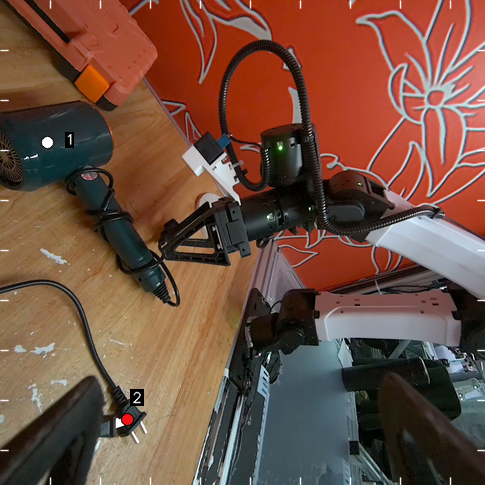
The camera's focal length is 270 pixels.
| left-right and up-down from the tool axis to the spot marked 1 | 192 millimeters to the left and 43 millimeters up |
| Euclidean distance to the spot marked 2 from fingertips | 262 millimeters |
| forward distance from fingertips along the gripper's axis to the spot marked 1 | 219 millimeters |
